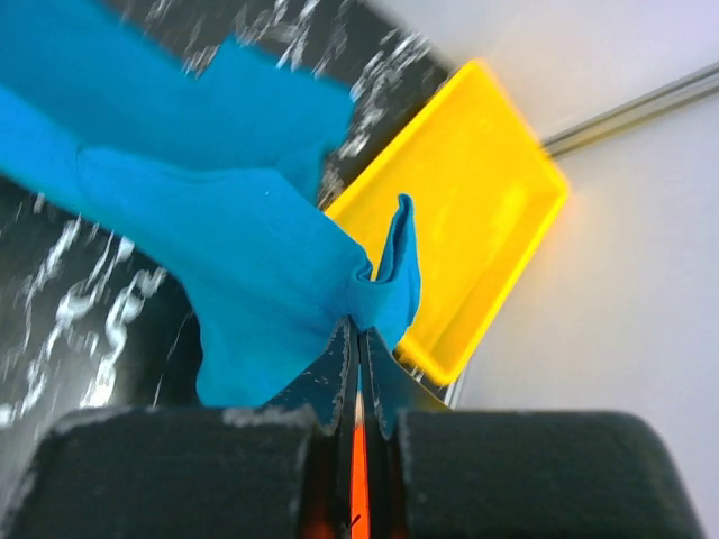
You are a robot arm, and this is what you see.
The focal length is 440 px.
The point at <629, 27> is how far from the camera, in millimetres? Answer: 506 mm
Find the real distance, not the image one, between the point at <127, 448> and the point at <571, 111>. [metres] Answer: 0.741 m
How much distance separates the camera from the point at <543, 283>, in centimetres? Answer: 61.5 cm
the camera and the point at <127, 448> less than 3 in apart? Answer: Yes
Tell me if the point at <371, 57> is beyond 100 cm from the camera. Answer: No
